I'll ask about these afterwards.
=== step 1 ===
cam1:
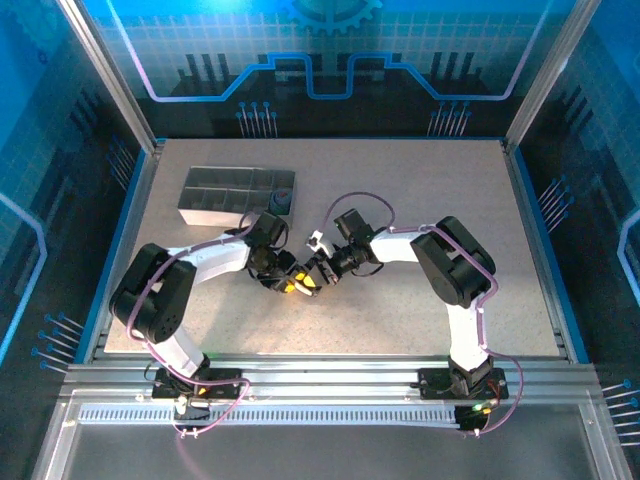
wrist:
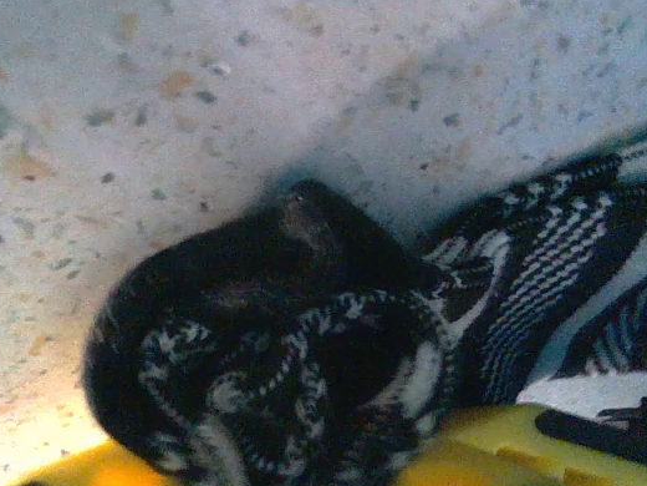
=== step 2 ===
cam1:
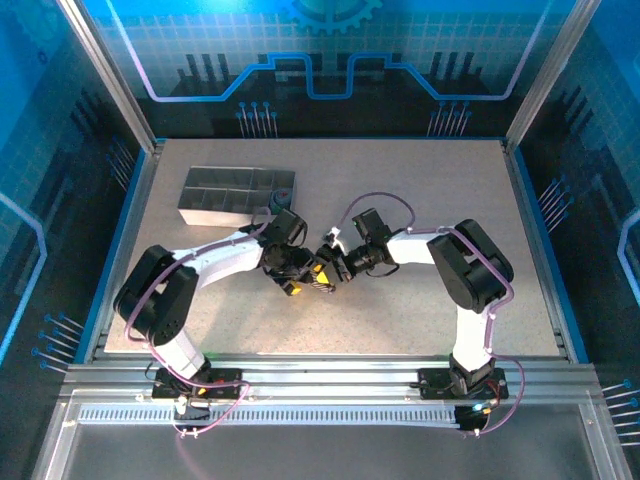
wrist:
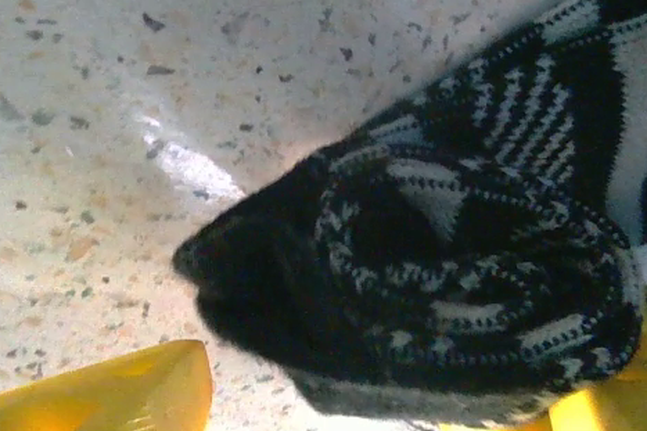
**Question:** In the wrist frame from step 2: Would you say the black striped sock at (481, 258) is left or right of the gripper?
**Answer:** Right

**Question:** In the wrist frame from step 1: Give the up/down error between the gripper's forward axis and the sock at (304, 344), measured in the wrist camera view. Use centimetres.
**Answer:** 3 centimetres up

